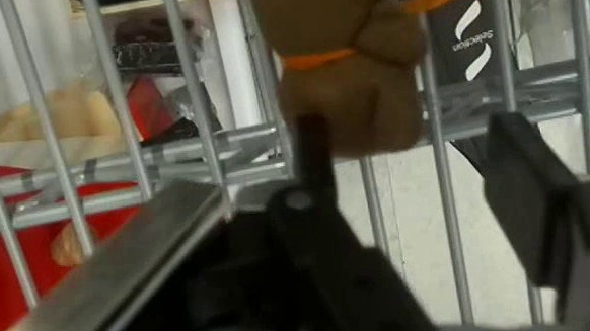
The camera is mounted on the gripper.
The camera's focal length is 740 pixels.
i need the depth for pixel <2, 88>
Roughly 628 millimeters.
Order pixel <522, 163> and pixel <391, 26> by distance to the camera: which is closest?
Pixel <522, 163>.
Next: depth of pixel <233, 23> minus depth of pixel <242, 254>.
Roughly 481 millimeters.
Depth estimate for pixel <120, 1>, please.
Roughly 537 millimeters.
